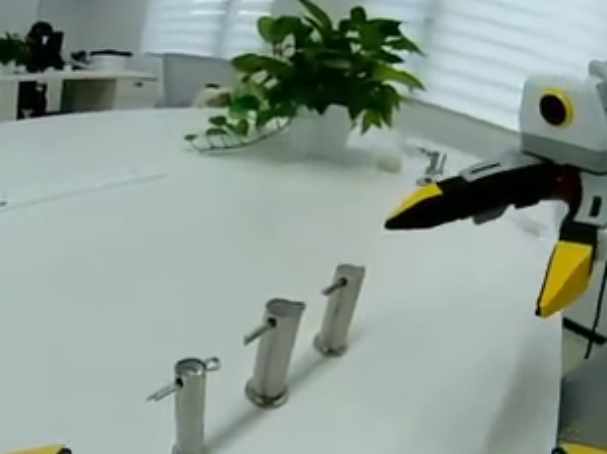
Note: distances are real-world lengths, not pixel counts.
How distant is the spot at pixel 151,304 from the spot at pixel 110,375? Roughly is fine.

approx. 0.08 meters

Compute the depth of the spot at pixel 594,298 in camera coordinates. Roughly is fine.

approx. 1.96 meters

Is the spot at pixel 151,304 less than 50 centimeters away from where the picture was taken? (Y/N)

Y

